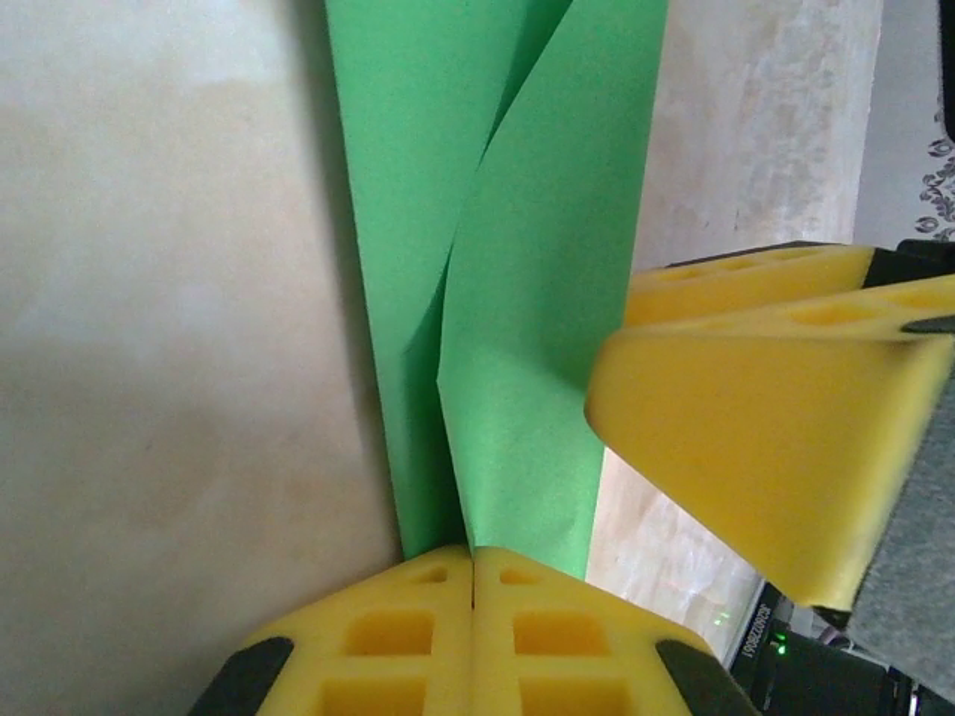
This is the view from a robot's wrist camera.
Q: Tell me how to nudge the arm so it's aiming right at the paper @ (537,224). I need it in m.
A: 0.009 m to the right, 0.053 m up
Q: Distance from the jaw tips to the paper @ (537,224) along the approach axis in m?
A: 0.016 m
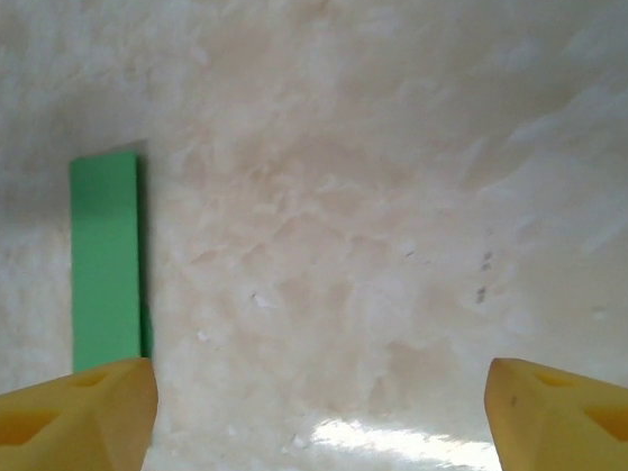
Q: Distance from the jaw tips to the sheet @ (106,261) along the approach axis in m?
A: 0.193 m
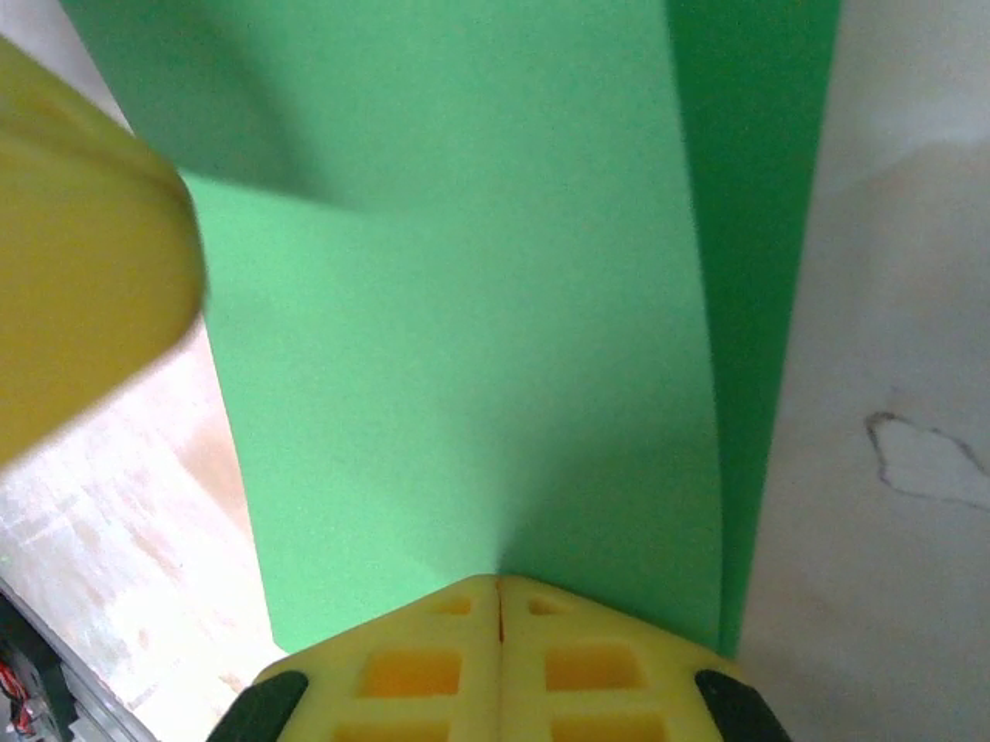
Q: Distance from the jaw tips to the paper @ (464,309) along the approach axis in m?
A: 0.007 m
